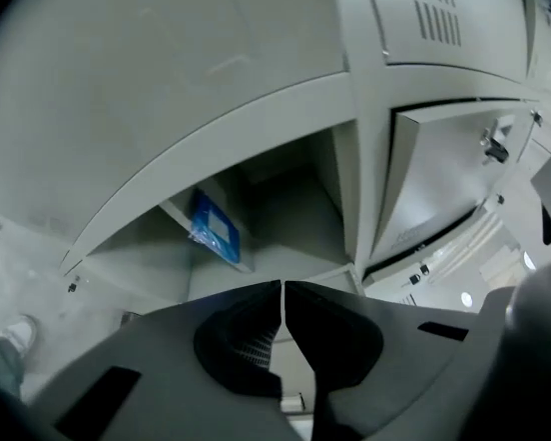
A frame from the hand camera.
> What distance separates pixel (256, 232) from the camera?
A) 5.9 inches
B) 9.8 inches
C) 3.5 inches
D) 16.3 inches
D)
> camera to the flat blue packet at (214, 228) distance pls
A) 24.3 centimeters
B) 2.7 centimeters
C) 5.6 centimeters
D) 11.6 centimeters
A)
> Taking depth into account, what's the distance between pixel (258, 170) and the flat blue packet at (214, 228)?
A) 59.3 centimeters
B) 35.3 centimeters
B)
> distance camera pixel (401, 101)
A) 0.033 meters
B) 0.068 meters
B)
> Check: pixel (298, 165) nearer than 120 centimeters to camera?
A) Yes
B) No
A)
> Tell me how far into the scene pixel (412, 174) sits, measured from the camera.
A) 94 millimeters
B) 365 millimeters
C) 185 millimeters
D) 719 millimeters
A)
